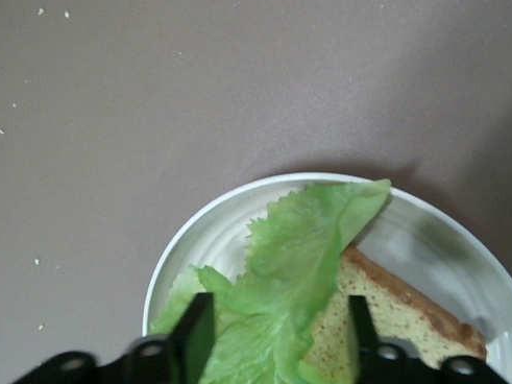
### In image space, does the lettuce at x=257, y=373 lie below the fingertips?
Yes

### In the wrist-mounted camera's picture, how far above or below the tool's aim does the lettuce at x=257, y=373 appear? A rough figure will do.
3 centimetres down

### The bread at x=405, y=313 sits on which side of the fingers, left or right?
Right

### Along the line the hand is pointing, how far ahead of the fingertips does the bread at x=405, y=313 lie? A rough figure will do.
2 centimetres

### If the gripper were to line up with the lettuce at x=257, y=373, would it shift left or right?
Left

